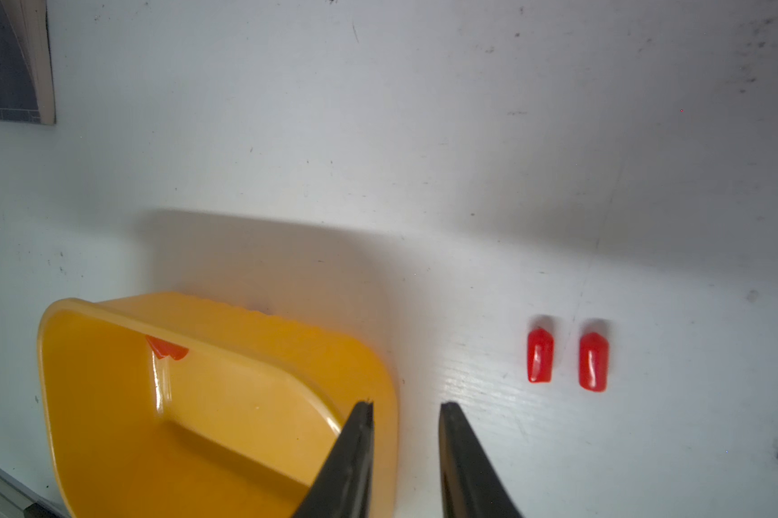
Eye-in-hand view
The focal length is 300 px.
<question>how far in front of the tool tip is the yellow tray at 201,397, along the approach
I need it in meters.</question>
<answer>0.103 m</answer>
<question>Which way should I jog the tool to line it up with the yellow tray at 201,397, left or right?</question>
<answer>Left</answer>
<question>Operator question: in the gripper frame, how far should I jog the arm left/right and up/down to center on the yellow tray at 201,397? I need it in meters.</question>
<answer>Left by 0.160 m, down by 0.121 m</answer>
